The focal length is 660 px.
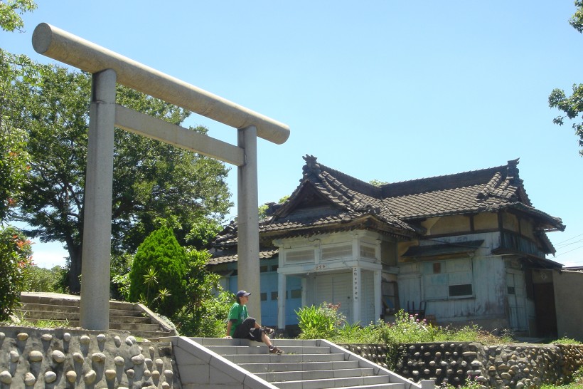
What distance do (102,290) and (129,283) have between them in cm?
875

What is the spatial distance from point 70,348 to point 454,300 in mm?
16428

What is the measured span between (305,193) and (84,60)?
13.4 metres

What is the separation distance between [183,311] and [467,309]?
10555mm

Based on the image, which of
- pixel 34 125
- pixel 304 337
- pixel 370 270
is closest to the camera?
pixel 304 337

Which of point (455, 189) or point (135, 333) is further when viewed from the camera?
point (455, 189)

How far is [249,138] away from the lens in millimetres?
15031

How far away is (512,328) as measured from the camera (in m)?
22.6

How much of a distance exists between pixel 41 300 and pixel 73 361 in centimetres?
518

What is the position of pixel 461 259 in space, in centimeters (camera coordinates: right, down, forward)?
(599, 230, 2317)

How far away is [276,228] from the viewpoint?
2286cm

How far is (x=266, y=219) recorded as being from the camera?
2442 cm

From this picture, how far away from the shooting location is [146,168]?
1315 inches

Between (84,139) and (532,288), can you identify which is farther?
(84,139)

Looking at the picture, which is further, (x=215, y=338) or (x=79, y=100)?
(x=79, y=100)

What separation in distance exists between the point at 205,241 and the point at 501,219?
15064 millimetres

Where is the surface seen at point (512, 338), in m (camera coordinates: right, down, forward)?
(7.31, 4.75, 21.64)

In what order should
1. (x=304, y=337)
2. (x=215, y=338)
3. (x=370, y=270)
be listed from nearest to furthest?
(x=215, y=338) < (x=304, y=337) < (x=370, y=270)

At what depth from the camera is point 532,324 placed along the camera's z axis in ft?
80.5

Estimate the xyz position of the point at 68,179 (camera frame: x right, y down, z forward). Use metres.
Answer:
(-10.85, -0.74, 31.92)

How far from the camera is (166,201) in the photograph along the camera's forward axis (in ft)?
111

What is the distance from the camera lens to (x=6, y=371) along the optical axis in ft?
27.0

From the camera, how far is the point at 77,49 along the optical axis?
1116 cm
